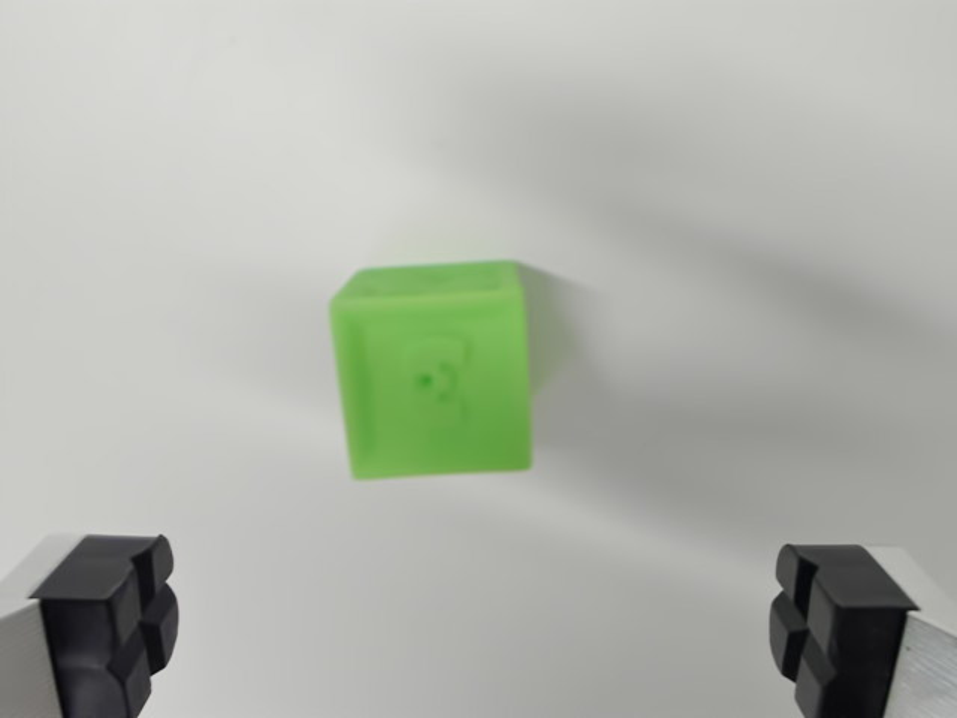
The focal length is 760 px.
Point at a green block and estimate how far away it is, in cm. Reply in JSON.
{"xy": [429, 337], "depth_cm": 20.6}
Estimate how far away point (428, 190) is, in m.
0.245
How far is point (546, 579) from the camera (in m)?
0.285
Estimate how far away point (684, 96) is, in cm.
23.7
